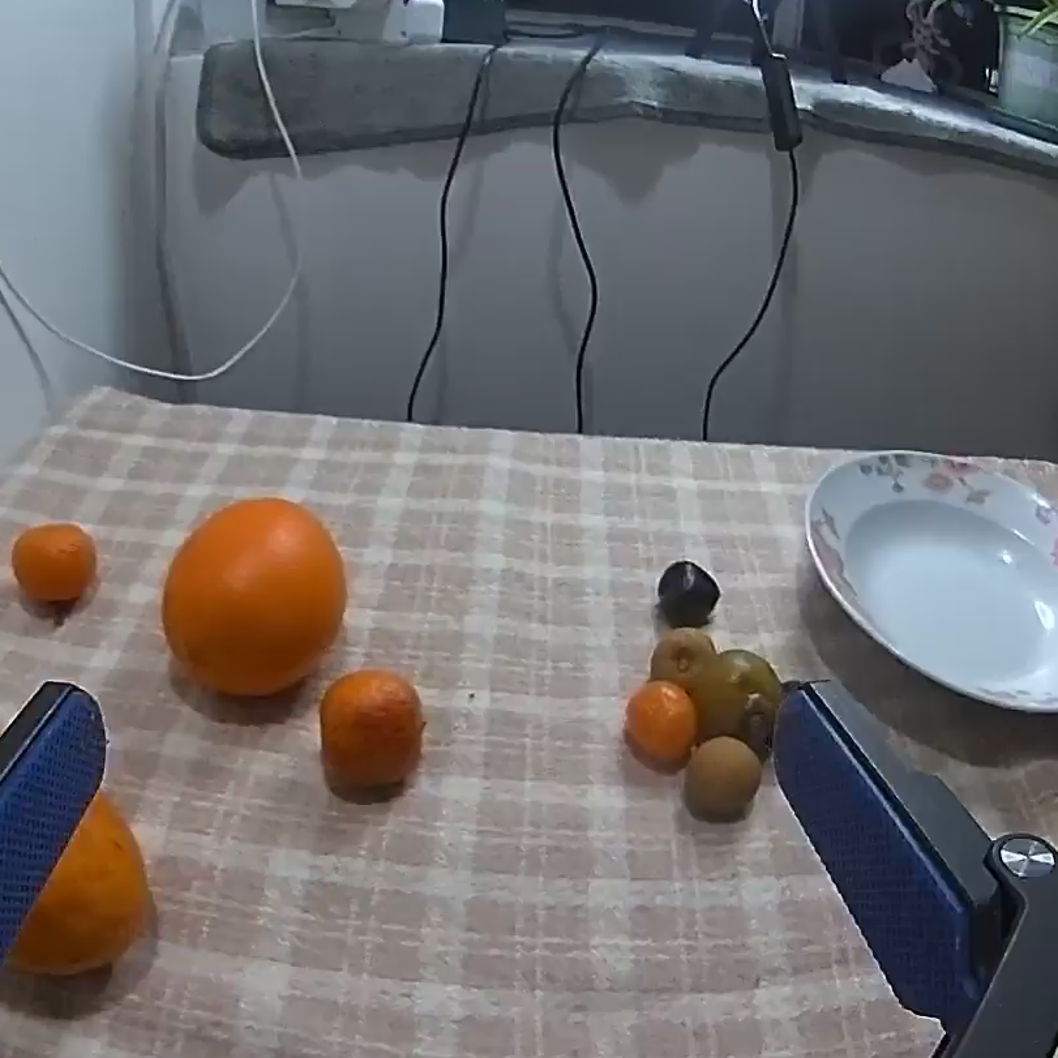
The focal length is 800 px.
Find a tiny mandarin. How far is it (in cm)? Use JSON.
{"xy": [662, 710], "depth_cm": 25.9}
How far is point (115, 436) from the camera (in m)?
0.428
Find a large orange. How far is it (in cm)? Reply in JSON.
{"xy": [256, 587], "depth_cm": 26.1}
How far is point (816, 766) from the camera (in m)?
0.091
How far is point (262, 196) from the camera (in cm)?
57.0
